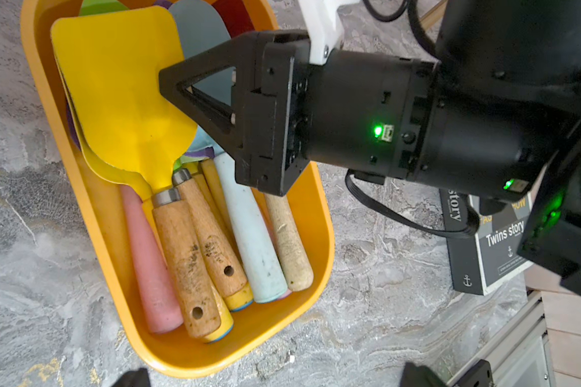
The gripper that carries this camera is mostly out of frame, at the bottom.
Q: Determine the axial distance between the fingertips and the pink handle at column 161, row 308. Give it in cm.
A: It's 10.4 cm.
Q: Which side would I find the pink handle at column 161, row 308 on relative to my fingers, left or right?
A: It's left for the pink handle at column 161, row 308.
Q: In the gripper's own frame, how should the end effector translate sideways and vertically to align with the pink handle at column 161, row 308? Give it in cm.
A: You'd move 7.5 cm left and 8.0 cm down.
